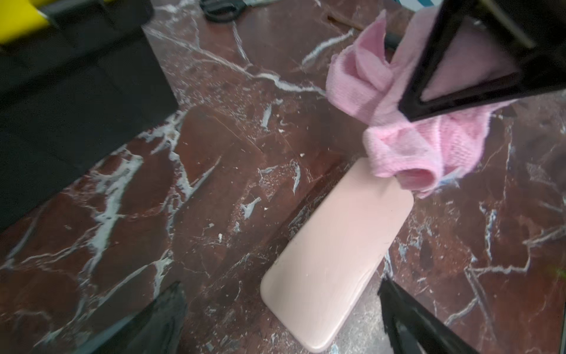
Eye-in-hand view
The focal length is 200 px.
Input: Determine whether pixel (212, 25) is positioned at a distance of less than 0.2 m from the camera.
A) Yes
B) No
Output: B) No
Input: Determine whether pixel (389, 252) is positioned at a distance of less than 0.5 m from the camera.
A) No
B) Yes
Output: B) Yes
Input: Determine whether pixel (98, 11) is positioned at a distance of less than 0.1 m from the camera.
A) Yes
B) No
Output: B) No
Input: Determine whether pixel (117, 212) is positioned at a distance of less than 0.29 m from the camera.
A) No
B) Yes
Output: B) Yes
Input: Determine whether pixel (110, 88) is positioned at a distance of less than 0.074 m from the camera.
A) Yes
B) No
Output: B) No
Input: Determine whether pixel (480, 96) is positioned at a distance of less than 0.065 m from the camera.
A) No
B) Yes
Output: A) No
